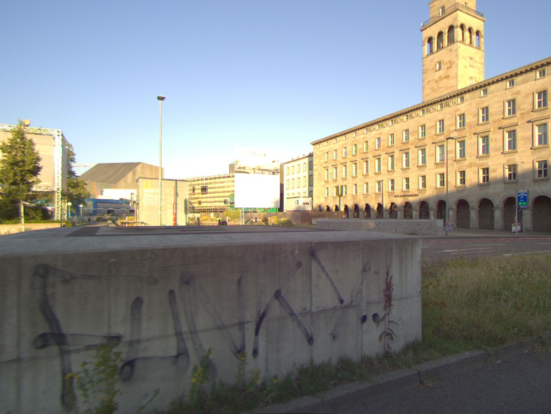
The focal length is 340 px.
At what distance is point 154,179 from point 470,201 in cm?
4388

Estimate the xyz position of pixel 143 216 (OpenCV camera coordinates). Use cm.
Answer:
(-939, 67, 2475)

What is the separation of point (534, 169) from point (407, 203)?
2372 cm

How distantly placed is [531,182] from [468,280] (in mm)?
45362

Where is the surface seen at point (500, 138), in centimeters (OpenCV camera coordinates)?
(3039, -886, 4446)

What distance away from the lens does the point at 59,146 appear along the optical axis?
31.1 meters

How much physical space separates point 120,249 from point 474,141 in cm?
5520

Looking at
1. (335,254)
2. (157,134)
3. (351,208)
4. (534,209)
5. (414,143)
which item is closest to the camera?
(335,254)

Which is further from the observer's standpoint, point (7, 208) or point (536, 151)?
point (536, 151)

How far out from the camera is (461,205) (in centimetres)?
5303

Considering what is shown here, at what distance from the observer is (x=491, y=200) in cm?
4531

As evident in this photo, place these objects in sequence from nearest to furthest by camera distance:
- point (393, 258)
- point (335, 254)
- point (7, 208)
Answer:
point (335, 254) → point (393, 258) → point (7, 208)

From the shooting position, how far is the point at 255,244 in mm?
2658

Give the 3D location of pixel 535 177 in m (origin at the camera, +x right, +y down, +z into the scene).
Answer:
(31.88, -3.50, 40.00)

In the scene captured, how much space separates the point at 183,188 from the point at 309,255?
2433 cm

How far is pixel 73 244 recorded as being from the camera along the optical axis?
7.59 ft

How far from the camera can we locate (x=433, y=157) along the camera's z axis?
5401 centimetres

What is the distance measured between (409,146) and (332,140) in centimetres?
2370

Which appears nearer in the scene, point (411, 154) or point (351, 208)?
point (411, 154)

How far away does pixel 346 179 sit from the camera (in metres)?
74.4

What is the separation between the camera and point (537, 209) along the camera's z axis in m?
43.3

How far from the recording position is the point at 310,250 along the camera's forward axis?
2846 millimetres

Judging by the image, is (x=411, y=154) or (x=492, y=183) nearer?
(x=492, y=183)
